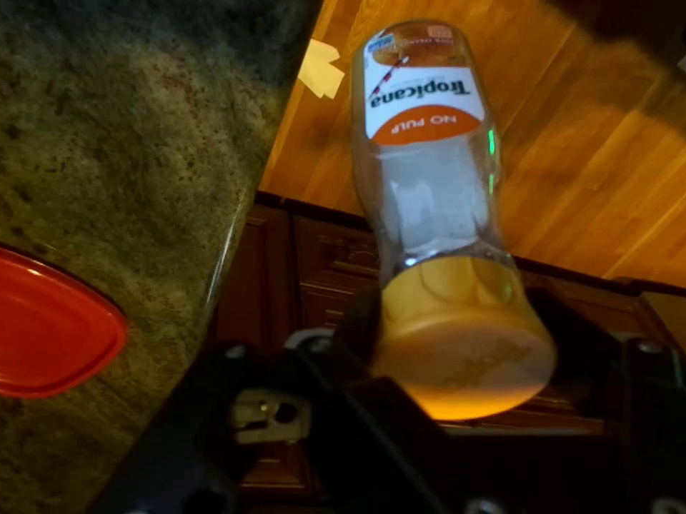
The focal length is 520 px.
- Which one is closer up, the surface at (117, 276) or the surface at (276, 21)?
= surface at (276, 21)
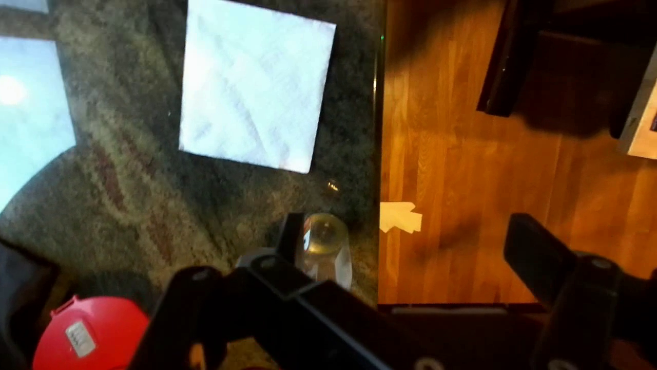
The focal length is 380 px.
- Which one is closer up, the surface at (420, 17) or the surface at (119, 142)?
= surface at (119, 142)
